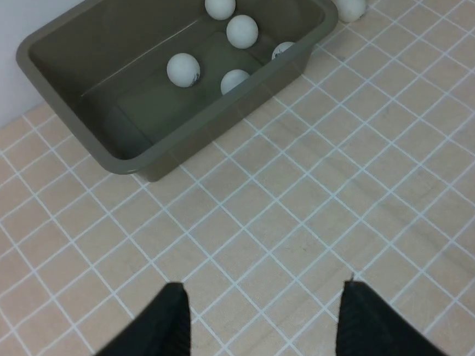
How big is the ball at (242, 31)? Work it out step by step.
True size ≈ 4.0 cm
Edges: (242, 15), (242, 49)
Apparent size = 49 - 15 = 34 px
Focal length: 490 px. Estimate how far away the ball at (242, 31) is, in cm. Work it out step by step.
Depth = focal length × true size / apparent size = 490 × 4.0 / 34 = 57.6 cm
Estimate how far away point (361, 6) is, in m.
0.645
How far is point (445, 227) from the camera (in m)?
0.510
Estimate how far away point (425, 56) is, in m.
0.614
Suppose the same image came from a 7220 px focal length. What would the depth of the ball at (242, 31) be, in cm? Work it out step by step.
Depth = focal length × true size / apparent size = 7220 × 4.0 / 34 = 849.4 cm
